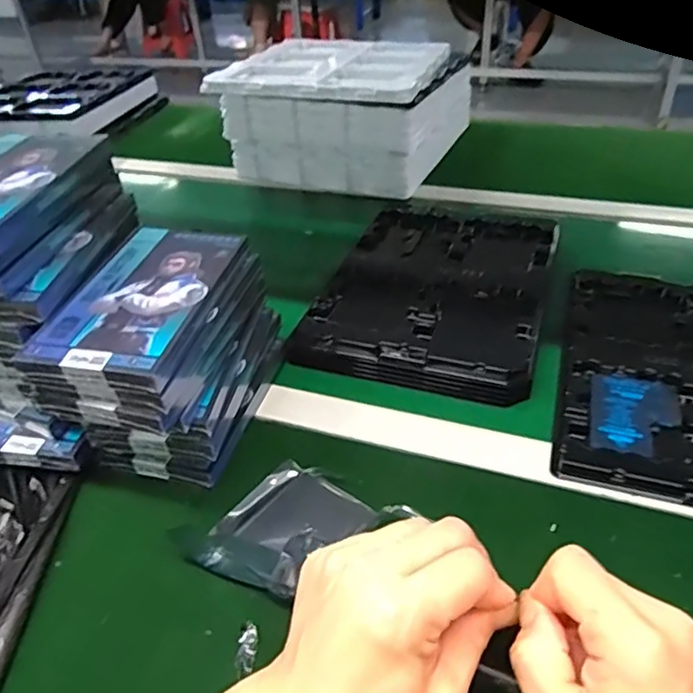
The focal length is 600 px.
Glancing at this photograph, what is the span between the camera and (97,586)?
1.269 feet

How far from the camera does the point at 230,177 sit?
917mm

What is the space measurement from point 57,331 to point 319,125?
544 mm

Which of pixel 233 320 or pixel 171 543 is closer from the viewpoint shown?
pixel 171 543

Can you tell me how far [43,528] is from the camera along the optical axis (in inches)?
16.36

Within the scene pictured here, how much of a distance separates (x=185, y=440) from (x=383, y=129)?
1.725 feet

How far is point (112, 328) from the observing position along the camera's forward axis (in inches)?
15.21

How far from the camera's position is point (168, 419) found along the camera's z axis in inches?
14.88

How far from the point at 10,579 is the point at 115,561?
0.065 metres

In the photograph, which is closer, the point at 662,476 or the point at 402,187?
the point at 662,476

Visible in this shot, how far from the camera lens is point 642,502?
0.417 m

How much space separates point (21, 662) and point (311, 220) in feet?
2.180

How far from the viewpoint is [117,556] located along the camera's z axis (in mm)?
404

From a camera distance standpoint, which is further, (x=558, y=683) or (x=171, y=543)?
(x=171, y=543)

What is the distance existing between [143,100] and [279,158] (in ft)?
1.626

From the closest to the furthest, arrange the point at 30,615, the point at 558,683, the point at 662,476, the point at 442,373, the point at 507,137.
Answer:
the point at 558,683 < the point at 30,615 < the point at 662,476 < the point at 442,373 < the point at 507,137

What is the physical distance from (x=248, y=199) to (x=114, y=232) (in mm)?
462

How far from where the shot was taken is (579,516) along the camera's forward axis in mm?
411

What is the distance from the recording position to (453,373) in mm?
513

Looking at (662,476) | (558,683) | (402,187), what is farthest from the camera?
(402,187)

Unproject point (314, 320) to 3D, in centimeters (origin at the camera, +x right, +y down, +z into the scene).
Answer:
(-3.0, -2.4, 56.7)

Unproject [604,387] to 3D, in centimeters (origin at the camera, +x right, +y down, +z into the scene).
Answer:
(21.8, 3.5, 50.3)

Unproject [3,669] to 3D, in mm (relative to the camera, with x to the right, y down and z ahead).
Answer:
(-201, 189, 349)
